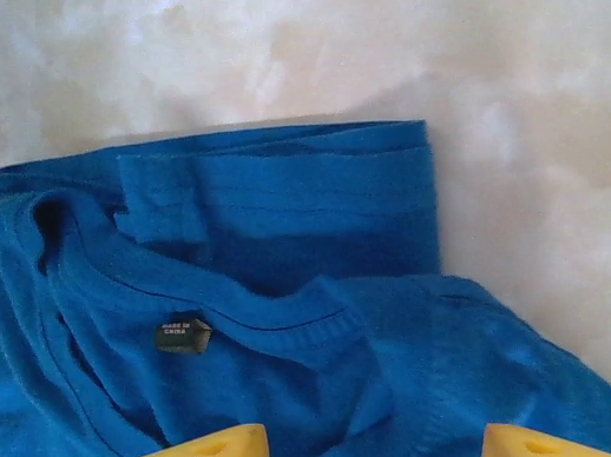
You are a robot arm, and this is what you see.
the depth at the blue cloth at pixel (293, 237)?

15 centimetres

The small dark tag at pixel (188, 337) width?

1 centimetre

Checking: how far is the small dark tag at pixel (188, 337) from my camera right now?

16 centimetres

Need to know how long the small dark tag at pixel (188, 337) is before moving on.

2 centimetres

